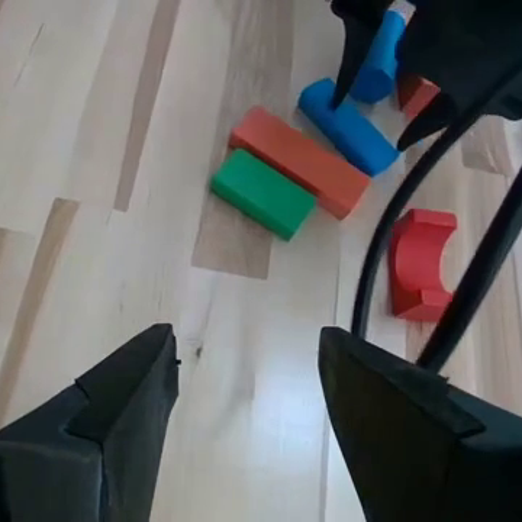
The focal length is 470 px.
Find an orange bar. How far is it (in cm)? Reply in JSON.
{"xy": [263, 135], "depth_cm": 29.8}
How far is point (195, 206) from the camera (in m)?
0.29
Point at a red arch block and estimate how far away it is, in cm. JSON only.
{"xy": [424, 229], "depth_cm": 27.7}
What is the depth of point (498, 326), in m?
0.29
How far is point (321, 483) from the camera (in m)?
0.24
